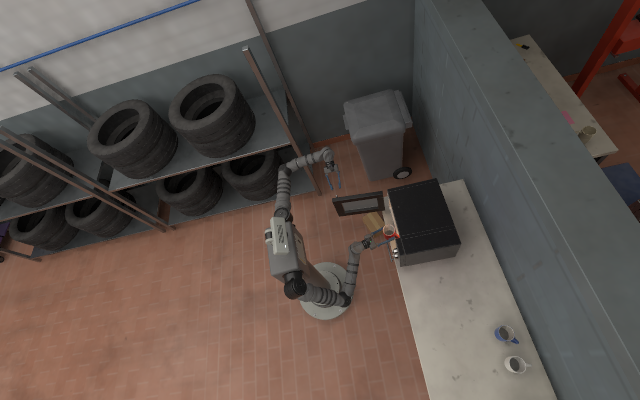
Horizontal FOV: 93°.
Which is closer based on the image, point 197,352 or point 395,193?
point 395,193

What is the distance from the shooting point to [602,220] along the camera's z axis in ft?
3.79

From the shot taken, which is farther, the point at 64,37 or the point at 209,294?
the point at 209,294

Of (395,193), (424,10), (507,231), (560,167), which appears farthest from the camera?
(424,10)

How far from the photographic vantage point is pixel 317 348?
2.75 meters

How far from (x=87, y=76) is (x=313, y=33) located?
77.23 inches

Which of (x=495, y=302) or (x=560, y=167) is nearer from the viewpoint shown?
(x=560, y=167)

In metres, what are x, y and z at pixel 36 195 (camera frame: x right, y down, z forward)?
(-2.677, -0.043, 2.887)

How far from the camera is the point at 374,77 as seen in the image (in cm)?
299.9

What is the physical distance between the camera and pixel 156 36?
2.40 meters

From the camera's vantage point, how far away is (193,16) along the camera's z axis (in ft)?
7.55

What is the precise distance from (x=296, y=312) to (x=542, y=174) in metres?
2.35

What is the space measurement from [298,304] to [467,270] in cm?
164.8

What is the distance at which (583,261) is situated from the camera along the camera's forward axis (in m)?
1.11

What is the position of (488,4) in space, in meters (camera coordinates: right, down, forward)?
(1.383, -1.604, 2.509)

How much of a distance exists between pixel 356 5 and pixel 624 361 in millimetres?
2567

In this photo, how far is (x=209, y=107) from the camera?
292.3 centimetres

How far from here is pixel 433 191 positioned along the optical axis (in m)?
1.94

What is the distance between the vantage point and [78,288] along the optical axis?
3705mm

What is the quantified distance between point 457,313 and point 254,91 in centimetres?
253.2

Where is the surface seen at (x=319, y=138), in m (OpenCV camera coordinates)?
(-0.006, -0.739, 3.675)

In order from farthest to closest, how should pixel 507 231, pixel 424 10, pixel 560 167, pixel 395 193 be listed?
pixel 424 10 > pixel 395 193 > pixel 507 231 > pixel 560 167

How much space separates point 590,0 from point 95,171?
15.684 ft
